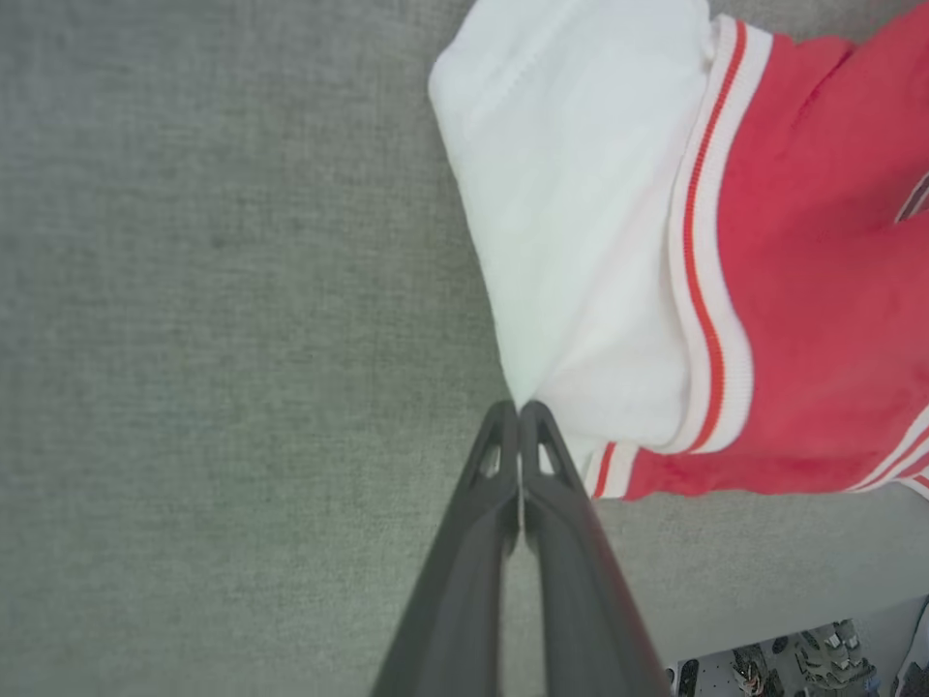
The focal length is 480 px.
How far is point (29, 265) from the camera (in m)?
0.094
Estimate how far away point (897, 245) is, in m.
0.140
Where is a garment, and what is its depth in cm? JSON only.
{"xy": [828, 319], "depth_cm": 13.3}
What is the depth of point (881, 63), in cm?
13.6
